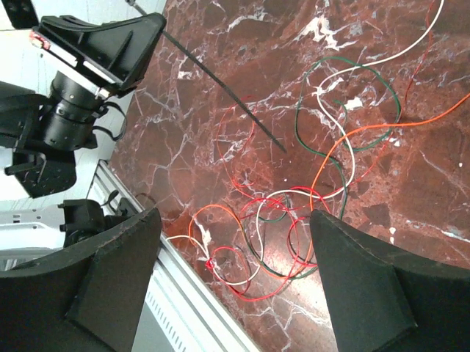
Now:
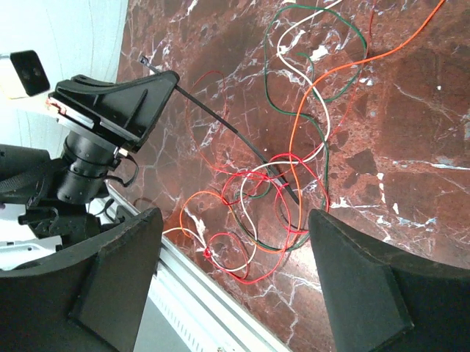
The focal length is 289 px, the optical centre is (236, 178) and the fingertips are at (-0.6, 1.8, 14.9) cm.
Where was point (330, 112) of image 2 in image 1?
[355, 161]
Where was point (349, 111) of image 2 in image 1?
[374, 165]
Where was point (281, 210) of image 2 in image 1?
[291, 239]
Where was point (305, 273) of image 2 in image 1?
[305, 303]
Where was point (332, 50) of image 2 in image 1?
[366, 104]
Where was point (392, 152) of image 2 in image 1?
[407, 211]
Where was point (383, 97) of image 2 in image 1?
[407, 160]
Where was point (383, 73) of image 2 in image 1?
[411, 138]
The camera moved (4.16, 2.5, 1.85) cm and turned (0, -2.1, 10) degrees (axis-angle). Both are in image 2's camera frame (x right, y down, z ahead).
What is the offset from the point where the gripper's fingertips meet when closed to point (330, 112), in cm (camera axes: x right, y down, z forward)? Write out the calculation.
Match in image 1: (355, 161)
Lens distortion: small
Corrected for the turn = (355, 161) rotated by (0, 2.1, -10) degrees = (363, 139)
Parallax in x = 363 − 330 = 33 px
Pixels from centre = 363 − 236 = 127 px
Depth = (focal length × move right − pixels from centre × move ahead) / parallax = (289 × 4.16 − 127 × 1.85) / 33 = (1202.24 − 234.95) / 33 = 967.29 / 33 = 29.3 cm
Right of the camera = (x − centre x) × depth / focal length = (330 − 236) × 29.3 / 289 = 9.5 cm
Down from the camera = (y − centre y) × depth / focal length = (112 − 178) × 29.3 / 289 = -6.7 cm
Offset = (right, down, depth) − fingertips = (9.5, -6.7, 29.3) − (-0.6, 1.8, 14.9) = (10.1, -8.5, 14.4) cm
If I closed now, would that point be between the fingertips? no
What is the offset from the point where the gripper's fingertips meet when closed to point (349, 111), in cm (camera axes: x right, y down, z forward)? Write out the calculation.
Match in image 1: (374, 165)
Lens distortion: small
Corrected for the turn = (374, 165) rotated by (0, 2.1, -10) degrees = (383, 140)
Parallax in x = 383 − 349 = 34 px
Pixels from centre = 383 − 236 = 147 px
Depth = (focal length × move right − pixels from centre × move ahead) / parallax = (289 × 4.16 − 147 × 1.85) / 34 = (1202.24 − 271.95) / 34 = 930.29 / 34 = 27.4 cm
Right of the camera = (x − centre x) × depth / focal length = (349 − 236) × 27.4 / 289 = 10.7 cm
Down from the camera = (y − centre y) × depth / focal length = (111 − 178) × 27.4 / 289 = -6.4 cm
Offset = (right, down, depth) − fingertips = (10.7, -6.4, 27.4) − (-0.6, 1.8, 14.9) = (11.3, -8.2, 12.5) cm
If I closed now, would that point be between the fingertips? no
